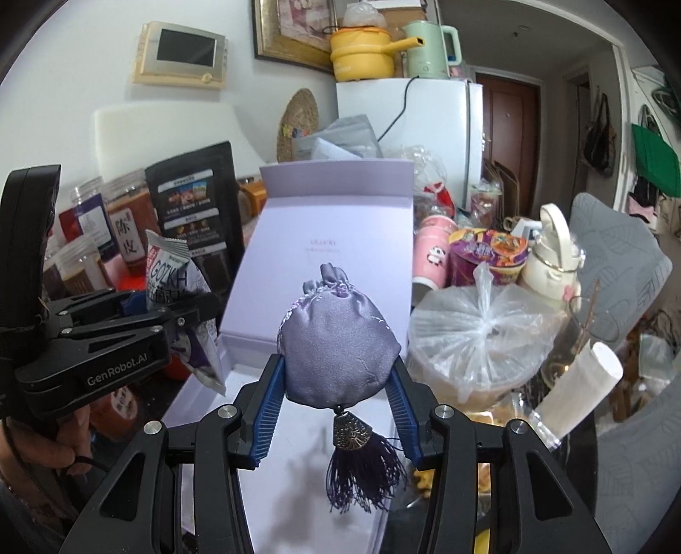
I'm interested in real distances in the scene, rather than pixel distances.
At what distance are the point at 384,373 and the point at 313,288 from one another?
0.06 metres

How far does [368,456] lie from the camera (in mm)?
97

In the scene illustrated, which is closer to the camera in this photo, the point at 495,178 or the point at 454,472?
the point at 454,472

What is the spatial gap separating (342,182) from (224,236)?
0.18 meters

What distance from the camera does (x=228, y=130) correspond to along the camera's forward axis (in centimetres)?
48.5

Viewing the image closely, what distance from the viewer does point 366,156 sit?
0.43 meters

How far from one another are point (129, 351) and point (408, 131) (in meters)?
0.91

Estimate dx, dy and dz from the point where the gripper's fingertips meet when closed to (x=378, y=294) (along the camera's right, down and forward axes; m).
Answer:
(0.046, -0.032, 0.157)

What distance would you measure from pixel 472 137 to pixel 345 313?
860 millimetres

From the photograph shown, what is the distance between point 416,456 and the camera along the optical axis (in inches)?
2.46

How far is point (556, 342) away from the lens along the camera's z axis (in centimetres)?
24.5

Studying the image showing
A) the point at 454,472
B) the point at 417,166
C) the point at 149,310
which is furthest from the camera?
the point at 417,166

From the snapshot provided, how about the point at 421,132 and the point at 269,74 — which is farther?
the point at 421,132

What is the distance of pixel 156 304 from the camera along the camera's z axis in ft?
0.46

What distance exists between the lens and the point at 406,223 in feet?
1.05

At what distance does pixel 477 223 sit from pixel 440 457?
0.67 m

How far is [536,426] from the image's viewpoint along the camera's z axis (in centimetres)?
18.8

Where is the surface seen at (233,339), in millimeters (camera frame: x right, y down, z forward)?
(-122, 58, 297)

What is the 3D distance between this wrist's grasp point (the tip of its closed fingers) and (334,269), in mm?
52

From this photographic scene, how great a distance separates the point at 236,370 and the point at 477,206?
2.120 feet

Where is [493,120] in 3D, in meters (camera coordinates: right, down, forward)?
(2.068, -2.220, 2.417)

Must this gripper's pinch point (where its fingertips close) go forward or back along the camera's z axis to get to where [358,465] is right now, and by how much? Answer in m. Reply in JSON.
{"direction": "back", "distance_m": 0.034}

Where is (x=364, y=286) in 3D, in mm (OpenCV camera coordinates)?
(33, -5, 292)

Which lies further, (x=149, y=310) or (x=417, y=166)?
(x=417, y=166)

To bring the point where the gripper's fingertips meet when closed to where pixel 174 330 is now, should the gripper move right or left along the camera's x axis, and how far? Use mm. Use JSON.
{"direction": "left", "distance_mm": 95}

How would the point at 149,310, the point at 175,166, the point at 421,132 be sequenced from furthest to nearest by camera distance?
the point at 421,132, the point at 175,166, the point at 149,310

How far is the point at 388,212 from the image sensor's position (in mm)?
332
